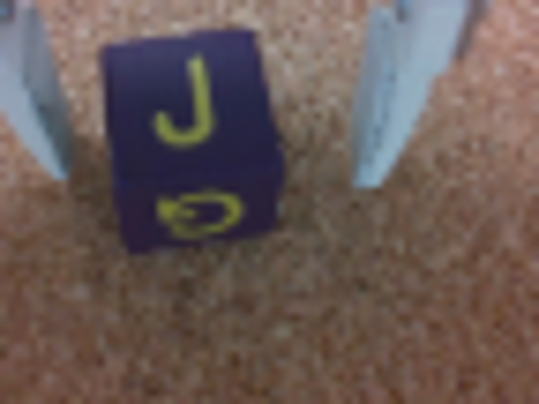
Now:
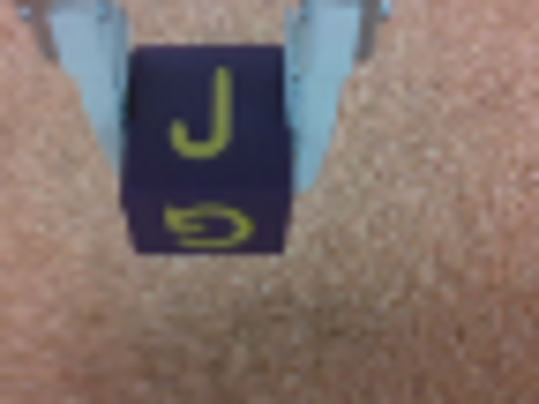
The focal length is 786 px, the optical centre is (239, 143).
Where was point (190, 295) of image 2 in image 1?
hidden
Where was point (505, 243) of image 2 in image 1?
out of view
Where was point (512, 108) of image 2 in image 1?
out of view
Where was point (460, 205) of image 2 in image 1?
out of view
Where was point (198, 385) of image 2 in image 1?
[161, 310]
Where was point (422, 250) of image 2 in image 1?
[511, 204]
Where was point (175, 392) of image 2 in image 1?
[129, 313]
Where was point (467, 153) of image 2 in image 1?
out of view
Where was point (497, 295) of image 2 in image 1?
out of view
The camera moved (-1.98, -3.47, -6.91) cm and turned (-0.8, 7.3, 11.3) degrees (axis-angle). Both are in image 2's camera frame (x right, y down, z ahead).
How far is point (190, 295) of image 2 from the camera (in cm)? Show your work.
Same point in image 1: hidden, so can't triangulate
Depth ≈ 25.7 cm
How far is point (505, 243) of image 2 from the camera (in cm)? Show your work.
Same point in image 1: out of view, so can't triangulate
Depth ≈ 26.7 cm
